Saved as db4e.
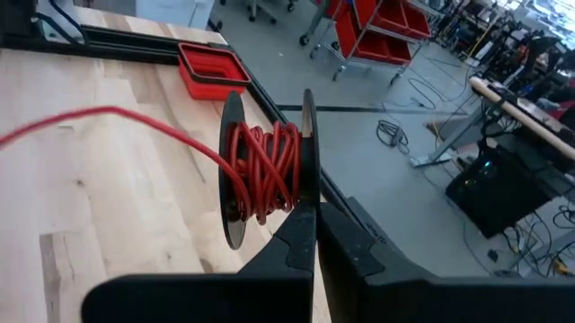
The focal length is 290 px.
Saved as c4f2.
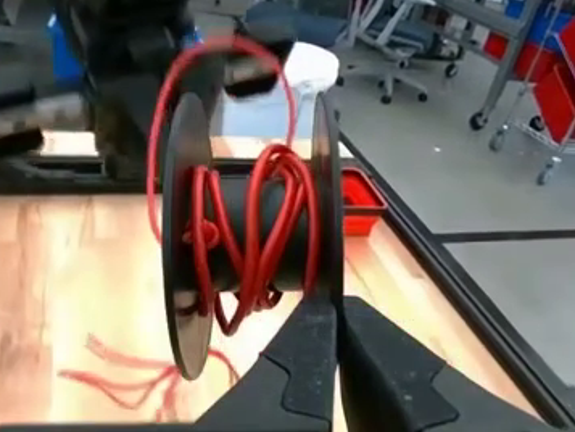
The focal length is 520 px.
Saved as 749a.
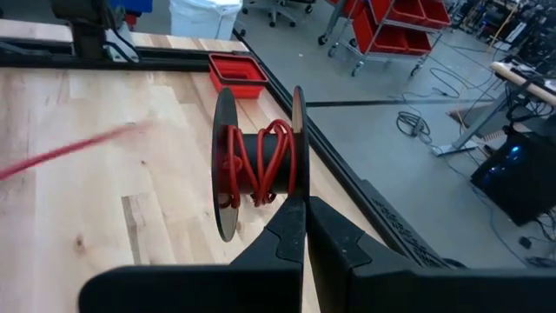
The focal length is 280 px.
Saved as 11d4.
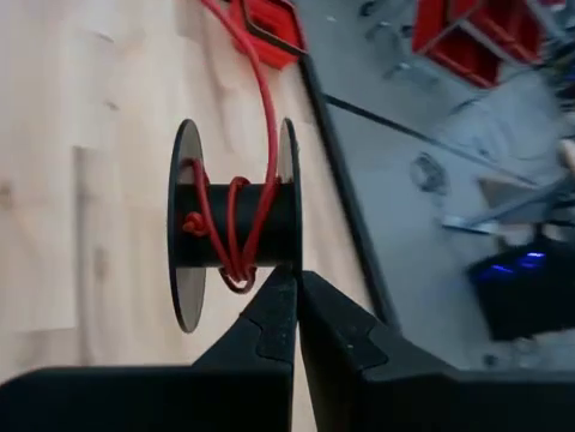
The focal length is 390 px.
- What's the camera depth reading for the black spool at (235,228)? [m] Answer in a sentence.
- It's roughly 0.122 m from the lens.
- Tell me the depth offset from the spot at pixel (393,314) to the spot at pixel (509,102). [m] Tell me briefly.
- By about 4.535 m.
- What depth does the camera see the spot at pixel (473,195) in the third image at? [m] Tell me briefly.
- Somewhere near 2.093 m.
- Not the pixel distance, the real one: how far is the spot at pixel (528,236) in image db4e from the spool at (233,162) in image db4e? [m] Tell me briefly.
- ~2.770 m
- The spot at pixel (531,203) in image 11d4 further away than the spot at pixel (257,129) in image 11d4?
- yes
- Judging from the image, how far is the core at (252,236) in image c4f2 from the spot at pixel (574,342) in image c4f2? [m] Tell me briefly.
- Roughly 2.068 m.
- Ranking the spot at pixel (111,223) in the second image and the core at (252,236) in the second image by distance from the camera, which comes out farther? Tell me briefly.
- The spot at pixel (111,223) in the second image.
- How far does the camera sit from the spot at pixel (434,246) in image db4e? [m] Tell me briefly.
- Approximately 1.803 m.
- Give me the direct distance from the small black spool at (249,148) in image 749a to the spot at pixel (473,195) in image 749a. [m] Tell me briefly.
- About 2.468 m.
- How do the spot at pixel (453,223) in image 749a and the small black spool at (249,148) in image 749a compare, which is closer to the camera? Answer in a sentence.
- That's the small black spool at (249,148) in image 749a.
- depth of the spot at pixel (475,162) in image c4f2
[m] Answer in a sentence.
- Its depth is about 3.054 m.
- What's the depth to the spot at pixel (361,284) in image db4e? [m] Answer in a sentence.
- The spot at pixel (361,284) in image db4e sits about 0.057 m away.
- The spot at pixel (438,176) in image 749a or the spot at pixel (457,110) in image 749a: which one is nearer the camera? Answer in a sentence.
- The spot at pixel (438,176) in image 749a is closer.
